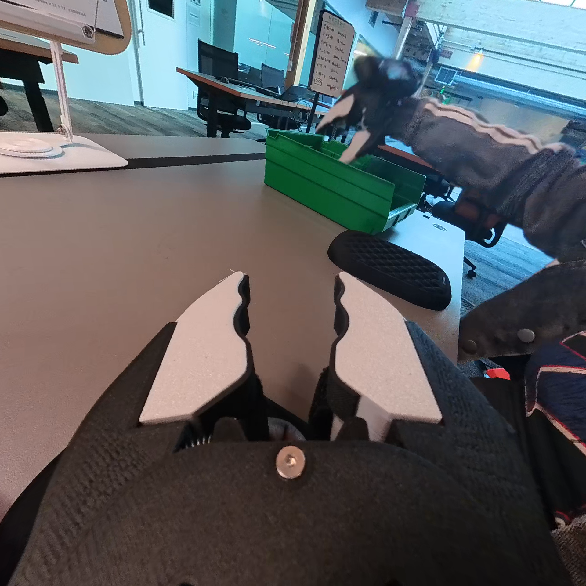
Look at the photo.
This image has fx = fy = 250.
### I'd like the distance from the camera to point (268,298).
About 10.4 inches

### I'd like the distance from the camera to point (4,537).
About 3.8 inches

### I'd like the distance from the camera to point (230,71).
About 109.6 inches

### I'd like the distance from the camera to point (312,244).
About 15.1 inches

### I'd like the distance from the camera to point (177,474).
About 1.9 inches

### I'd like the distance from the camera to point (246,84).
About 96.5 inches

